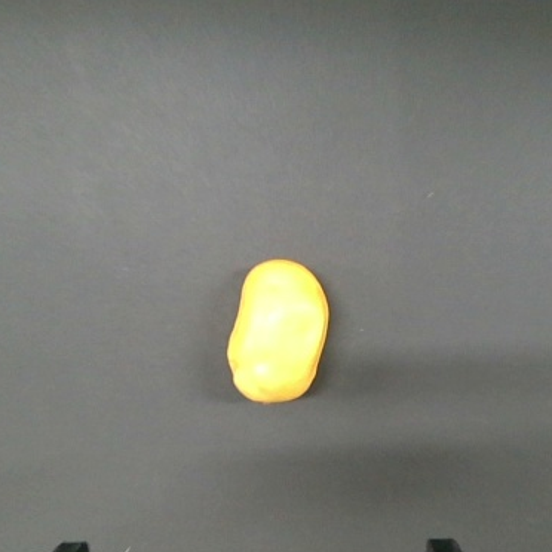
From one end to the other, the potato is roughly 9.2cm.
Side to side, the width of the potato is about 5.9cm.
